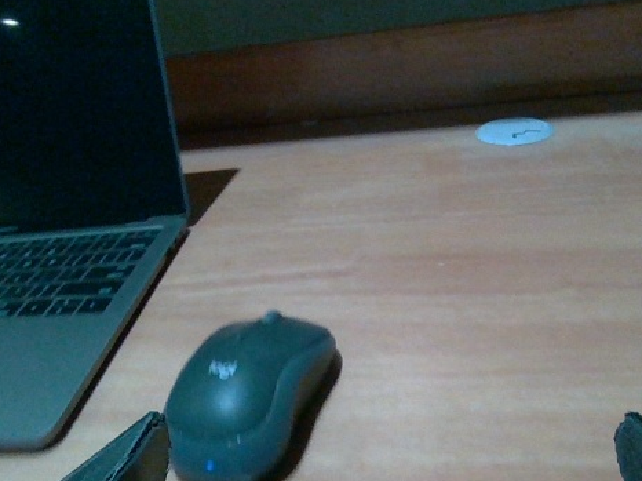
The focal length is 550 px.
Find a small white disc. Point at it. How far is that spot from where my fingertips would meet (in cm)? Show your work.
Where the fingertips would meet: pixel (386, 434), depth ≈ 10.0 cm
Small white disc: pixel (515, 132), depth ≈ 50.8 cm
Forward = object depth - fingertip depth = 50.8 - 10.0 = 40.8 cm
Right of the fingertips ≈ 15.2 cm
Down from the fingertips ≈ -18.8 cm
Total distance = √(forward² + right² + down²) = √(40.8² + 15.2² + (-18.8)²) = 47.4 cm
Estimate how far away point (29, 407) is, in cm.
27.0
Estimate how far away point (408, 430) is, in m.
0.24
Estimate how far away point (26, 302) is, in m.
0.35
